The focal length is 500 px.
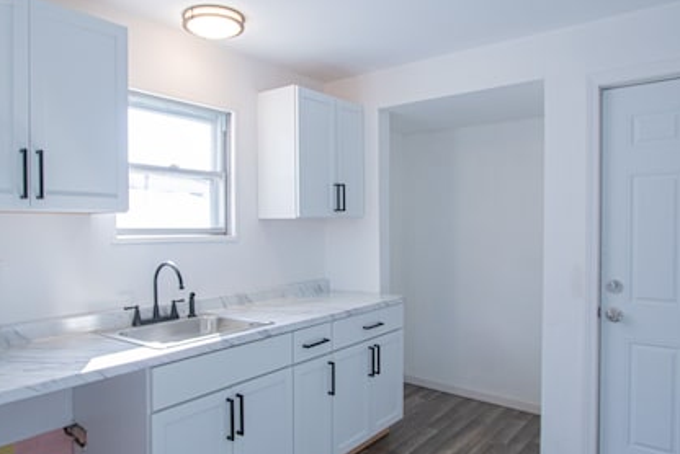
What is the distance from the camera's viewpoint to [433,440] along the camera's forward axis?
3271 millimetres

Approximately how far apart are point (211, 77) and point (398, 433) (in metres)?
2.55

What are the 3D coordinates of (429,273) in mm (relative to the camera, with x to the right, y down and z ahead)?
(734, 394, 4295)

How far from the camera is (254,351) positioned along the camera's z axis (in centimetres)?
219

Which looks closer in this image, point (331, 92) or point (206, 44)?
point (206, 44)

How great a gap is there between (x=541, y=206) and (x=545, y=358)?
52.1 inches

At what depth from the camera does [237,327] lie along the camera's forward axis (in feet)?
8.26

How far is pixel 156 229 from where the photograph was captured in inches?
102

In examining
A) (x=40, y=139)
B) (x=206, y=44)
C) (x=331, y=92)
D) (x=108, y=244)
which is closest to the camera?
(x=40, y=139)

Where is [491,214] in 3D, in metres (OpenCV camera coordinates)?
(1.15, -0.09, 3.98)

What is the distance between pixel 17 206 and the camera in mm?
1696

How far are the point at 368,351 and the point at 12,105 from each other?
7.19 feet

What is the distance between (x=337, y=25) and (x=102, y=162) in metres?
1.41

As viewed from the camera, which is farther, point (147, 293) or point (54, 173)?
point (147, 293)

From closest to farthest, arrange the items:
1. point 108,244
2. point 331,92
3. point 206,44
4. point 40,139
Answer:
point 40,139 < point 108,244 < point 206,44 < point 331,92

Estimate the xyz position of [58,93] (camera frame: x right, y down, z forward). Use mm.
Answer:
(-1076, -507, 1820)

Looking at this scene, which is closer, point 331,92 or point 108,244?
point 108,244

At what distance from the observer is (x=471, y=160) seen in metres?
4.05

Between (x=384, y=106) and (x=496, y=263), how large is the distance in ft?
4.95

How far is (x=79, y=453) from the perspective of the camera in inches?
83.8

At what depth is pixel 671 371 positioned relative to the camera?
2.61 meters

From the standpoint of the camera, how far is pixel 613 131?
8.92ft

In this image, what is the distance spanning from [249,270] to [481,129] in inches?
84.6
